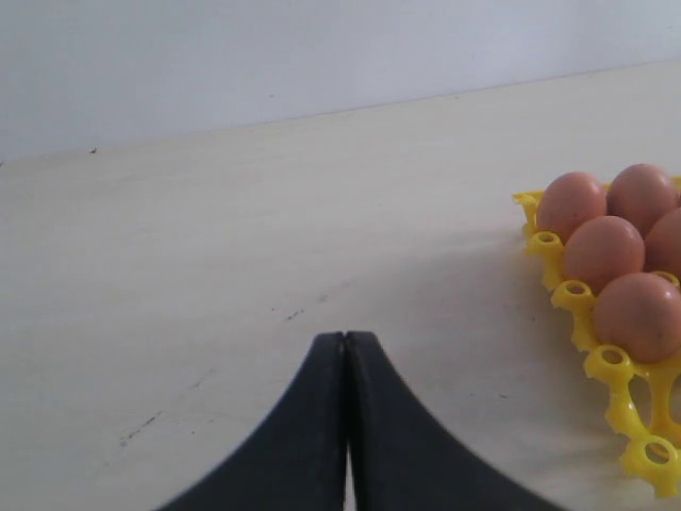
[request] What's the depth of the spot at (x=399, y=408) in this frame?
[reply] 3.3 inches
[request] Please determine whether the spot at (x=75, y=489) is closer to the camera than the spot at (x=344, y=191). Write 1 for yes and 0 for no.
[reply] 1
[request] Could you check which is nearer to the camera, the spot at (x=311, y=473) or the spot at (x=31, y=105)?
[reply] The spot at (x=311, y=473)
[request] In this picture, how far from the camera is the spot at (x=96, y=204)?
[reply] 20.9 inches
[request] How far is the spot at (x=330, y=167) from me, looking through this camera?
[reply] 21.5 inches
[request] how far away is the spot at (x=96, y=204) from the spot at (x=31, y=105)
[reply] 6.7 inches
